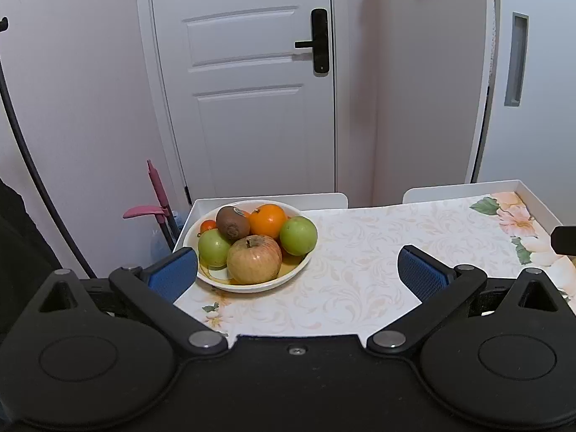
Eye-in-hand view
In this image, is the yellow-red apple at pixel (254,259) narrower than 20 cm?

Yes.

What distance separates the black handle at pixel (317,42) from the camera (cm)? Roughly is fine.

The camera sees the black handle at pixel (317,42) at a depth of 121 cm.

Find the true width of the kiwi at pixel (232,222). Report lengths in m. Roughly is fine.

The kiwi at pixel (232,222) has a width of 0.04 m.

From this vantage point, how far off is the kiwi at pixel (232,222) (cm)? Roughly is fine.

Seen from the camera, the kiwi at pixel (232,222) lies at a depth of 41 cm.

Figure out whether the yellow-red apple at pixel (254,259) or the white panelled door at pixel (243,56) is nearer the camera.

Comparing how far the white panelled door at pixel (243,56) and the yellow-red apple at pixel (254,259) are from the camera, the nearer is the yellow-red apple.

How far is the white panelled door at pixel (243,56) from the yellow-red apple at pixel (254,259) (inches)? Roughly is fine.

The vector from the white panelled door at pixel (243,56) to the yellow-red apple at pixel (254,259) has a length of 43 in.

